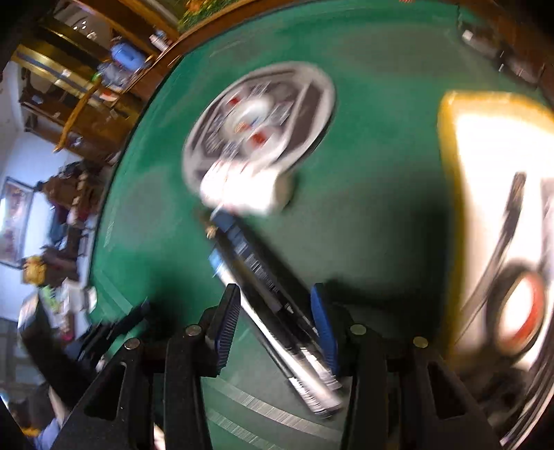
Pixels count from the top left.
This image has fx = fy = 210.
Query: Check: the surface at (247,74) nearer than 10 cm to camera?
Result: No.
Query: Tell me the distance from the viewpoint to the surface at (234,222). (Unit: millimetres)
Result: 164 mm.
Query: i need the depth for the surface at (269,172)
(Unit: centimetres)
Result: 13.8 cm.
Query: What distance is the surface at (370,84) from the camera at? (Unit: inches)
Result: 5.9 in.
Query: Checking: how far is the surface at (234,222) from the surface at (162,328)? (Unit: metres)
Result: 0.149 m.
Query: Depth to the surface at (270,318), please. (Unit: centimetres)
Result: 12.4 cm.
